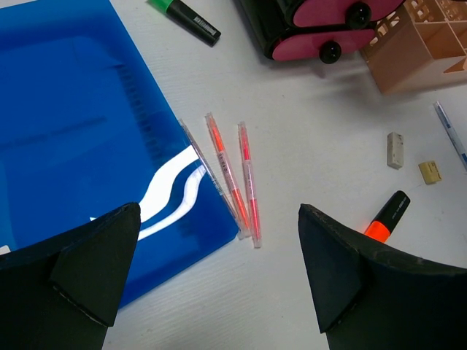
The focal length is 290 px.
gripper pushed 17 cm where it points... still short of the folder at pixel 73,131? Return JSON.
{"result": false}
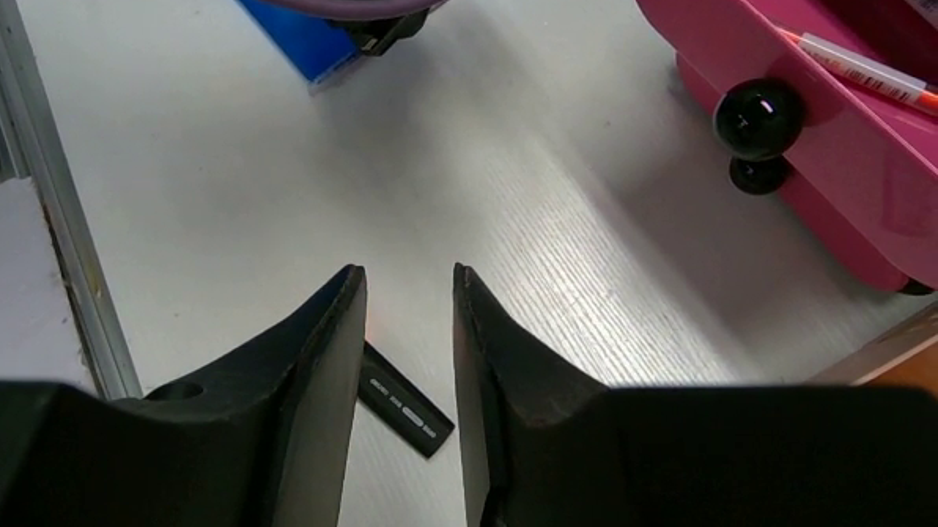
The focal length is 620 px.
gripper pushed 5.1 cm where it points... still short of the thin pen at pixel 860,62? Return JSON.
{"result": true}
